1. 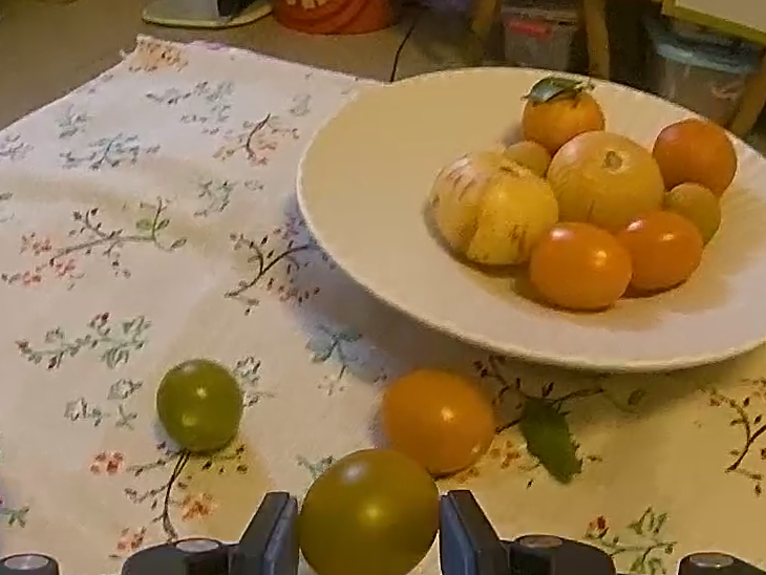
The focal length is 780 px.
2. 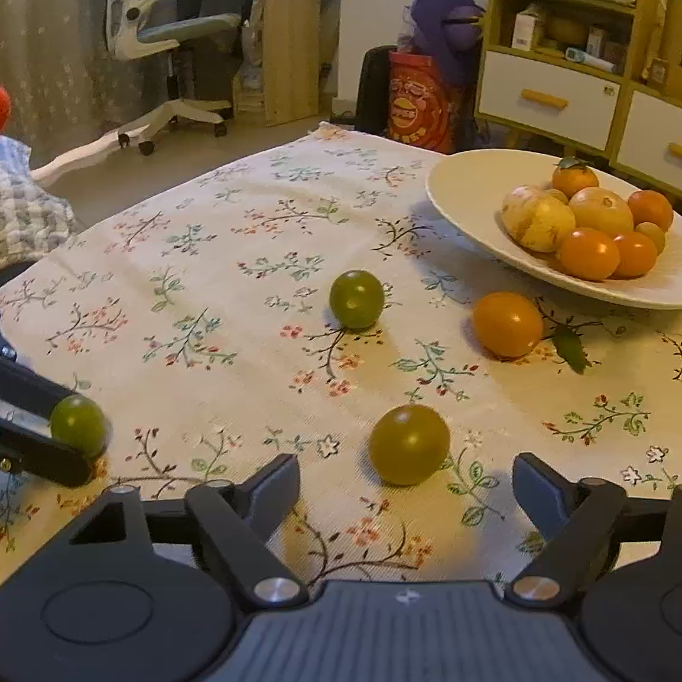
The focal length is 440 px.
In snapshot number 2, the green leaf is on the right.
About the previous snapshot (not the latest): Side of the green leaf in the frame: right.
